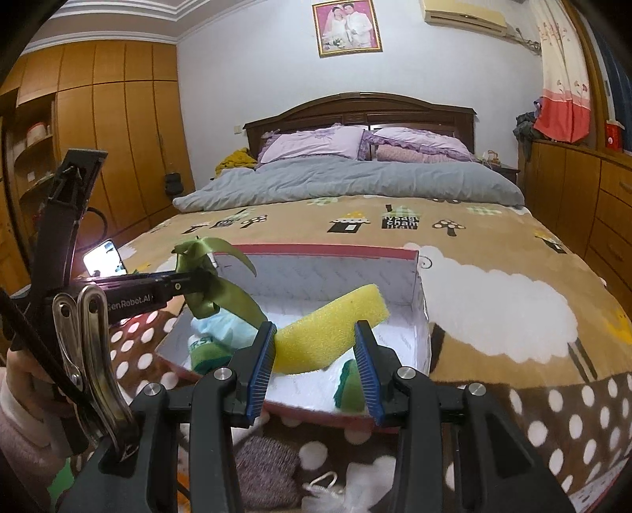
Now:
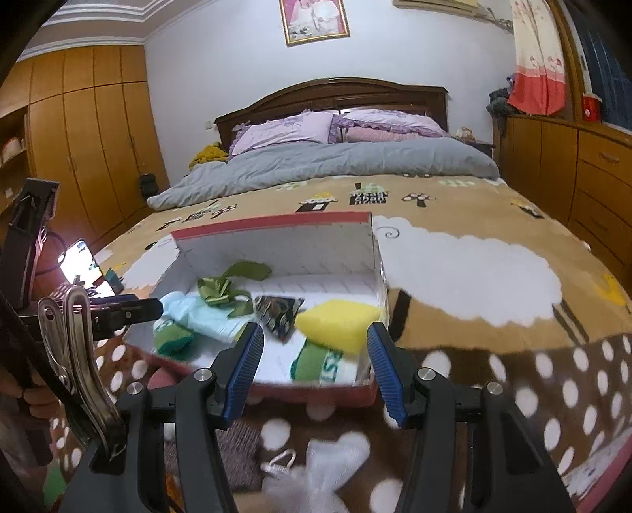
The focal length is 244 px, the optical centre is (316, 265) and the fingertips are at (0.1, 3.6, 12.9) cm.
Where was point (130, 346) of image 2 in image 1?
[161, 358]
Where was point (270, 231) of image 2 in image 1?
[317, 259]
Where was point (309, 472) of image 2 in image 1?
[348, 491]
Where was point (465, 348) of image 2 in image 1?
[490, 383]
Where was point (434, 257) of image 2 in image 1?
[464, 291]
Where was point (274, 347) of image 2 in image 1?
[315, 372]
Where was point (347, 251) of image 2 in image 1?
[389, 283]
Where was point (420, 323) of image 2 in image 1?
[452, 357]
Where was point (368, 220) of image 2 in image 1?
[414, 258]
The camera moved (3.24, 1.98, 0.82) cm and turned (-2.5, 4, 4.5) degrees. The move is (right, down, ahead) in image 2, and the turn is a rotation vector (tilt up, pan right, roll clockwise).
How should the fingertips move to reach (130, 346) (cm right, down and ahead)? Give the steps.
Match in image 1: (161, 358)
Lens distortion: too large to triangulate
Estimated depth ≈ 20.8 cm
Right of the camera ≈ -21.4 cm
Down from the camera ≈ 9.3 cm
From the fingertips = (right, down, depth) − fingertips = (-21.4, 9.3, 20.8) − (0.1, 3.6, 12.9) = (-21.5, 5.7, 7.9) cm
If I closed now, would that point be between the fingertips? no
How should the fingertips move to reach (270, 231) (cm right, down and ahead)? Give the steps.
Match in image 1: (317, 259)
Lens distortion: small
With the camera's turn undone = (317, 259) rotated by (2.5, -4, -4.5) degrees = (299, 249)
Shift in x = 299 − 270 = 29 px
Pixels from centre = 299 − 316 = -17 px
Depth = (focal length × move right − pixels from centre × move ahead) / shift = (244 × 3.24 − (-17) × 0.82) / 29 = (790.56 − (-13.94)) / 29 = 804.5 / 29 = 27.7 cm
Right of the camera ≈ -5.4 cm
Down from the camera ≈ -3.9 cm
From the fingertips = (right, down, depth) − fingertips = (-5.4, -3.9, 27.7) − (0.1, 3.6, 12.9) = (-5.5, -7.5, 14.8) cm
If I closed now, would that point be between the fingertips? no
